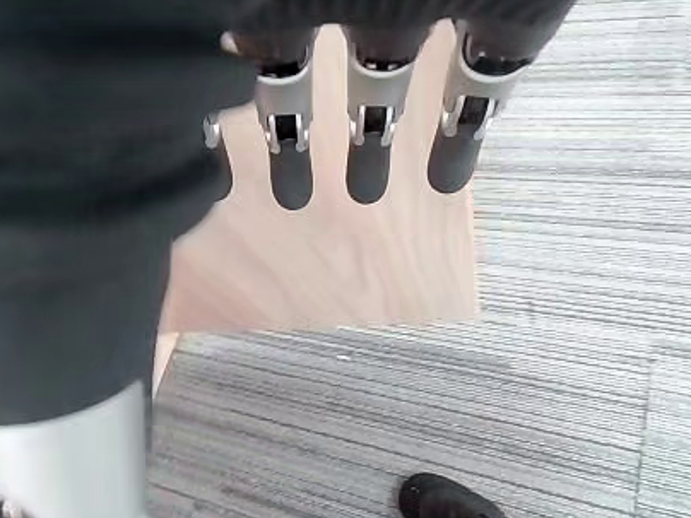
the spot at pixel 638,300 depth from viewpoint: 59cm.
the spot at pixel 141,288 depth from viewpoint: 5cm.
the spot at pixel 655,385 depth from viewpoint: 56cm.
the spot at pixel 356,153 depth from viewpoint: 22cm.
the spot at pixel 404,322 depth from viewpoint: 61cm.
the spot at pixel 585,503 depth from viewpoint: 53cm.
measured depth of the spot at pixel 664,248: 60cm.
